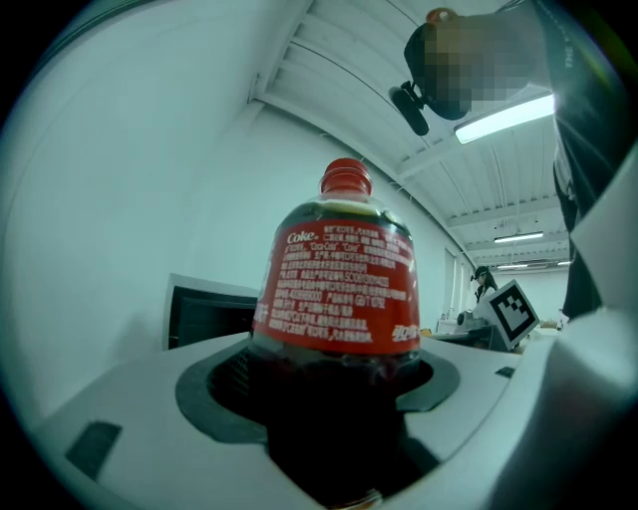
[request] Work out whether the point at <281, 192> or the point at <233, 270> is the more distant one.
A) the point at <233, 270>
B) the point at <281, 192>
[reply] B)
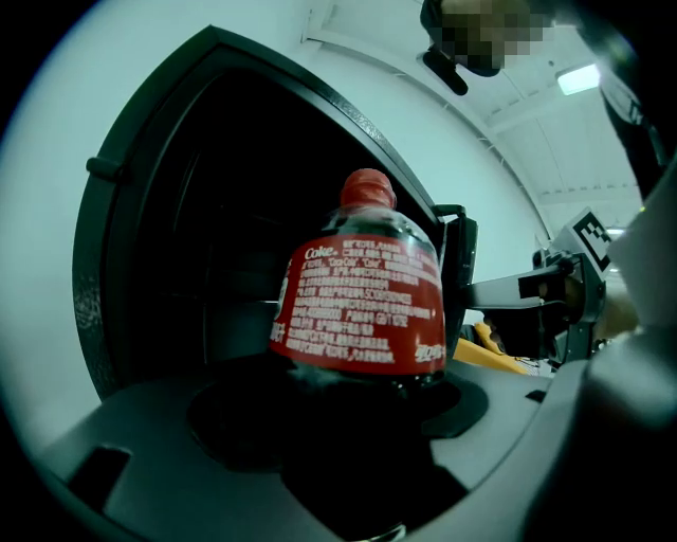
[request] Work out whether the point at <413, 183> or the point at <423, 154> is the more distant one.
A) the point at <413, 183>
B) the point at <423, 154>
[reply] B)
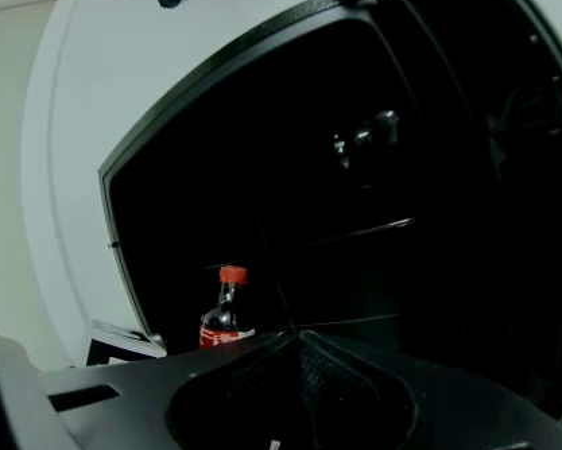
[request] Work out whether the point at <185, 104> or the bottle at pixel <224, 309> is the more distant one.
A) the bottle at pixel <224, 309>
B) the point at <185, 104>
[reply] A)
